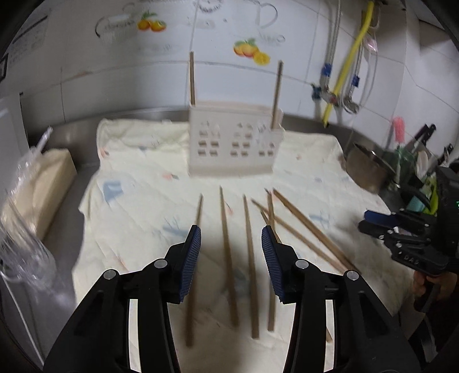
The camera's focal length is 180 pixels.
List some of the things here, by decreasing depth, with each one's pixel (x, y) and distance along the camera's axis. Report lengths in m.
metal pot: [369, 171], 0.387 m
white quilted cloth: [141, 201], 0.273 m
brown wooden chopstick: [333, 248], 0.249 m
brown wooden chopstick: [338, 266], 0.220 m
brown wooden chopstick: [232, 300], 0.174 m
brown wooden chopstick: [272, 304], 0.174 m
brown wooden chopstick: [254, 307], 0.169 m
brown wooden chopstick: [191, 303], 0.164 m

